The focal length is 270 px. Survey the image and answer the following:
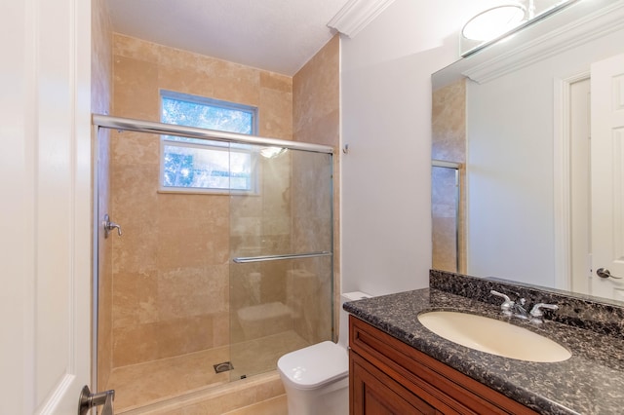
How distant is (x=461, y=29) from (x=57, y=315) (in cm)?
173

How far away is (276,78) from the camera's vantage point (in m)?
2.86

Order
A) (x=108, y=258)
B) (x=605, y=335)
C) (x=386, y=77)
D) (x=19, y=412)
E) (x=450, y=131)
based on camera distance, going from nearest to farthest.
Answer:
(x=19, y=412), (x=605, y=335), (x=450, y=131), (x=386, y=77), (x=108, y=258)

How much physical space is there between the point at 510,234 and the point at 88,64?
1.51 meters

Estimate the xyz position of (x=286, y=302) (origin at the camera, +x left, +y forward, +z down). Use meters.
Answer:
(0.22, 2.33, 0.81)

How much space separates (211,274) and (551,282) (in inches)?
93.6

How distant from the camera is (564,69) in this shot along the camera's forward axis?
3.20ft

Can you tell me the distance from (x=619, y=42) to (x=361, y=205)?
134 cm

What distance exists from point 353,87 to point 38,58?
1857 millimetres

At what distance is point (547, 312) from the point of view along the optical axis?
0.96 m

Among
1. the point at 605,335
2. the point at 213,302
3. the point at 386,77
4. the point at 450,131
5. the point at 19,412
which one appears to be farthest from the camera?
the point at 213,302

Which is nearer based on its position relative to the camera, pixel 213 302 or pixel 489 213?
pixel 489 213

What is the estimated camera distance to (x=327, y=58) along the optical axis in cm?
231

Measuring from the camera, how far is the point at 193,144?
2.50 m

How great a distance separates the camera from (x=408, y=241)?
1559 millimetres

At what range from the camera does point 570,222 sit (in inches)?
37.5

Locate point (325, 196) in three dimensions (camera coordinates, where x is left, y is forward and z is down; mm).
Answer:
(-108, 2258, -92)

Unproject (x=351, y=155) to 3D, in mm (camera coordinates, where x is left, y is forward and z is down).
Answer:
(-294, 2043, -388)

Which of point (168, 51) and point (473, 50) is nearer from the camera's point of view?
point (473, 50)

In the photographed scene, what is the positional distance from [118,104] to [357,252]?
221 cm

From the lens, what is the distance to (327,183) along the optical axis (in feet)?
7.39

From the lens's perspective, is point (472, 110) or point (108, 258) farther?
point (108, 258)

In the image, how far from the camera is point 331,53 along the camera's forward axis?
2240 mm
